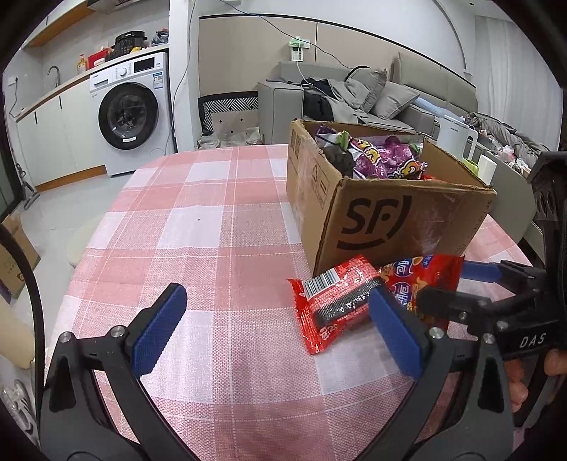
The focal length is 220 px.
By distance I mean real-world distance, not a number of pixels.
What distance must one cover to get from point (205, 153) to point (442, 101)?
360.1 centimetres

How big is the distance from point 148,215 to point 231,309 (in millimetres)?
226

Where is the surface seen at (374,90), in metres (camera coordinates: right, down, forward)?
(0.968, -1.313, 1.740)

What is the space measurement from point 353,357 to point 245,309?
117 millimetres

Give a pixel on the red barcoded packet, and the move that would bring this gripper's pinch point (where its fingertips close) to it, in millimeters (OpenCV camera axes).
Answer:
(337, 301), offset (51, 34, 45)

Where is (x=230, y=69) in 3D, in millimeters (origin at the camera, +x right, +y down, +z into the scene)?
(-539, -1726, 1996)

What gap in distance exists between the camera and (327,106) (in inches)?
60.87

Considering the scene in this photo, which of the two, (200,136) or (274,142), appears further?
(200,136)

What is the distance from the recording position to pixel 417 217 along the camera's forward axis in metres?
0.180

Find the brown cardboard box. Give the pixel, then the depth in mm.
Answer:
(397, 220), 180 mm

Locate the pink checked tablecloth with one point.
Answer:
[198,227]

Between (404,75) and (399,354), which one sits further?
(404,75)

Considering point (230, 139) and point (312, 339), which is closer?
point (312, 339)

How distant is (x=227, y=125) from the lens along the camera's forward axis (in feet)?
7.688

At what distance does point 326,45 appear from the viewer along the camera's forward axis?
189.6 centimetres

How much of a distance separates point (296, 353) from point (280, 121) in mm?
1643

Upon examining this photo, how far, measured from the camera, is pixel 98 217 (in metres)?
1.233

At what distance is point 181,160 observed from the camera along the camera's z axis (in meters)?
0.494

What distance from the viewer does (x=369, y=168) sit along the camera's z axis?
192mm

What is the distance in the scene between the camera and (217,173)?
43.3 cm
